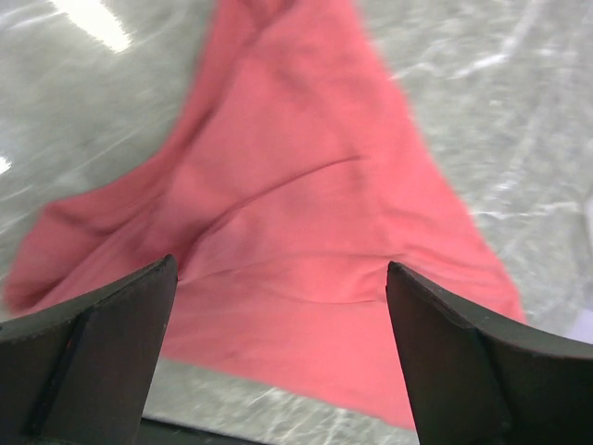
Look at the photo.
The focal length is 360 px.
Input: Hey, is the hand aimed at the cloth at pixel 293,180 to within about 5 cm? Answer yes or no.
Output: no
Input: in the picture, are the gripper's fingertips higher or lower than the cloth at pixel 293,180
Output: The gripper's fingertips are lower in the picture.
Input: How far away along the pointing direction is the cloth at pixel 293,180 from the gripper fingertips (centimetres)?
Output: 11.8 cm from the fingertips.
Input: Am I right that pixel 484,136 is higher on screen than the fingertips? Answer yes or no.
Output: Yes.
